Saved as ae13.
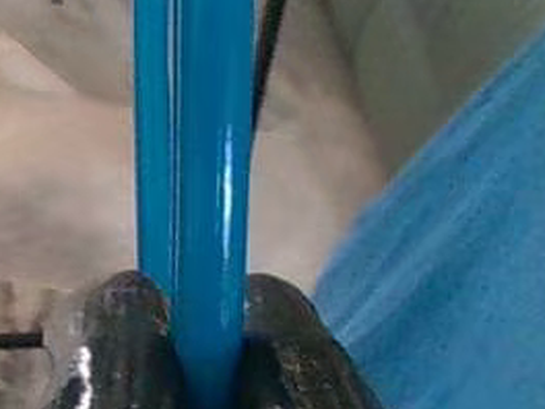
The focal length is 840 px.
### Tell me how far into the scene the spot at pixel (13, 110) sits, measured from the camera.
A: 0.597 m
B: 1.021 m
B

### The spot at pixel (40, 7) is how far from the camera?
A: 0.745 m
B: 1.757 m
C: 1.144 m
C

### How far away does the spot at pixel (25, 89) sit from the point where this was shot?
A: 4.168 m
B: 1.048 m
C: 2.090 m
B

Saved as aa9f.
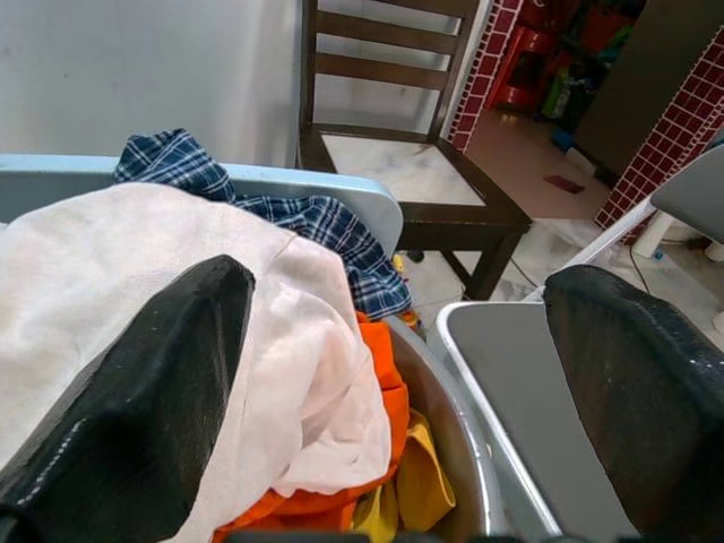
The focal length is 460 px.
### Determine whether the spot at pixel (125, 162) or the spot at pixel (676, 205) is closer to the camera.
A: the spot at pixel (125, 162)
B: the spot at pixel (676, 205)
A

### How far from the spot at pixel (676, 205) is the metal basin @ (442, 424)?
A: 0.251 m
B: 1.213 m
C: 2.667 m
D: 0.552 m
D

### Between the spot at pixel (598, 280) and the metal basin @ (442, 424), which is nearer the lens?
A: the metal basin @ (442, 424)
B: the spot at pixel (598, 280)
B

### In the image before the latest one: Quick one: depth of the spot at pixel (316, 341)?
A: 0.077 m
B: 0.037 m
A

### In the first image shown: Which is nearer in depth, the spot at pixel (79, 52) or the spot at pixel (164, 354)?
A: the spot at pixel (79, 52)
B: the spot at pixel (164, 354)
B

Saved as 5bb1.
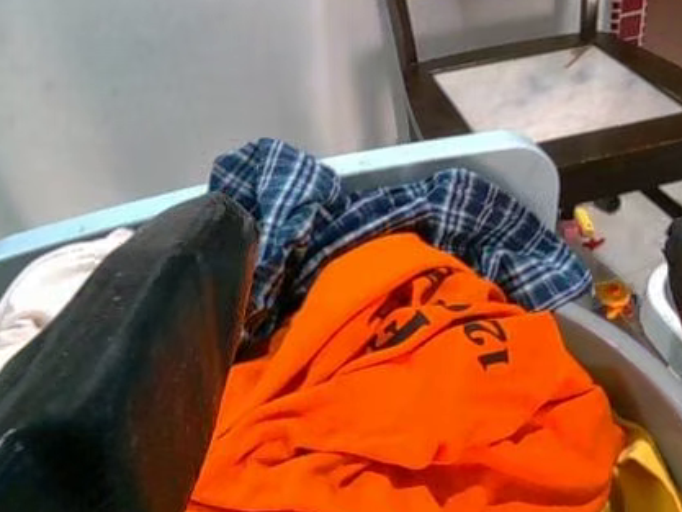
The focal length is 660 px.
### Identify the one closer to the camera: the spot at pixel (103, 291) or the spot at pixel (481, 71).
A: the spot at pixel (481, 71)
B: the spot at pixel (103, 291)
B

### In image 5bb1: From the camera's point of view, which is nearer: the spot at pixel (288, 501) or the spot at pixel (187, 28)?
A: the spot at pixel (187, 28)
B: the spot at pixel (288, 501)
B

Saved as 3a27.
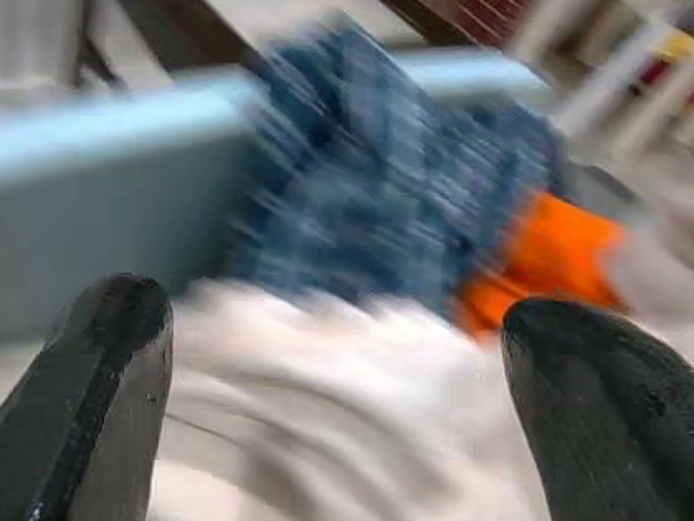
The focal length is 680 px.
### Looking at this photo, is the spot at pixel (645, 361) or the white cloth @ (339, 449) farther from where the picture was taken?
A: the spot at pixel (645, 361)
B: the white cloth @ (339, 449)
B

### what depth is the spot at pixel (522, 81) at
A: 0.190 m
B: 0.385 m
B

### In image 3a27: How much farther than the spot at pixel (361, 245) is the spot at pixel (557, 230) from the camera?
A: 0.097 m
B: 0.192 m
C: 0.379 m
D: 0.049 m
D

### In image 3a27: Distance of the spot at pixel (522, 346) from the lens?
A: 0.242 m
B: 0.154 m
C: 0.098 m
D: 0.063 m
C

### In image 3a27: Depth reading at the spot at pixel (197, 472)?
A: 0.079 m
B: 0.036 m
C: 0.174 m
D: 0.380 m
C

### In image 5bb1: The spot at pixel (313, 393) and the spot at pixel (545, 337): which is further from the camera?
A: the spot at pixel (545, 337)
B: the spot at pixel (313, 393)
A

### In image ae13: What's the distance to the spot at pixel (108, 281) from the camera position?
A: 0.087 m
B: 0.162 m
A

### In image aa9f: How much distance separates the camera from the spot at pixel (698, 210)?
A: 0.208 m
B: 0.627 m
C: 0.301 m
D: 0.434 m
B

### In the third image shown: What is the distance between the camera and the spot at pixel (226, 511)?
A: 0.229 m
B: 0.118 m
A

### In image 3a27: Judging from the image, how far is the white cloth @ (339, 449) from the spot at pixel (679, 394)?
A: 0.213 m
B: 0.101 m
B

